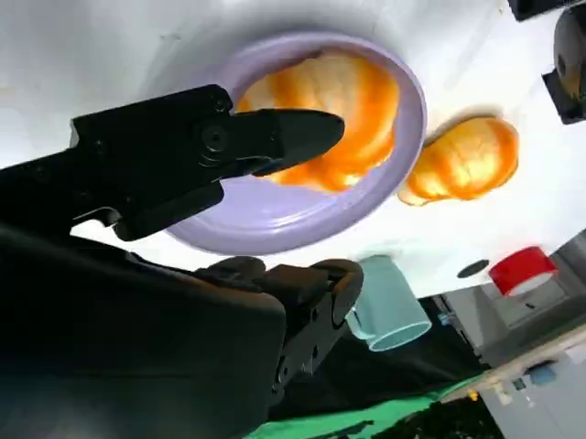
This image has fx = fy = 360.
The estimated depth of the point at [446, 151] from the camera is 29.8 centimeters.
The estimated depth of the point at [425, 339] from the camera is 98.7 centimeters.
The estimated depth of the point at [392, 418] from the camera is 104.8 centimeters.
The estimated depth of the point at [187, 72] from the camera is 19.3 centimeters.
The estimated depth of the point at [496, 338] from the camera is 197.5 centimeters.
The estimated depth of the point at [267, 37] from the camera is 19.4 centimeters.
